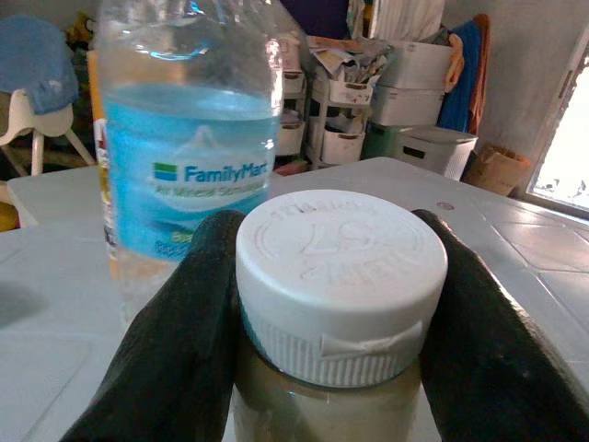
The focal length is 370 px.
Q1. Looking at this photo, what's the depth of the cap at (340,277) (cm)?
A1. 5.8 centimetres.

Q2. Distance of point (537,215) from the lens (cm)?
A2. 52.6 centimetres.

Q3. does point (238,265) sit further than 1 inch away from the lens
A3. Yes.

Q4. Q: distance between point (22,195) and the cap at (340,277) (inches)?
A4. 44.4 inches.

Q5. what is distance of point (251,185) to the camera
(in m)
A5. 0.126 metres.

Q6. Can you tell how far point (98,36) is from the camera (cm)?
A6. 11.6 centimetres.

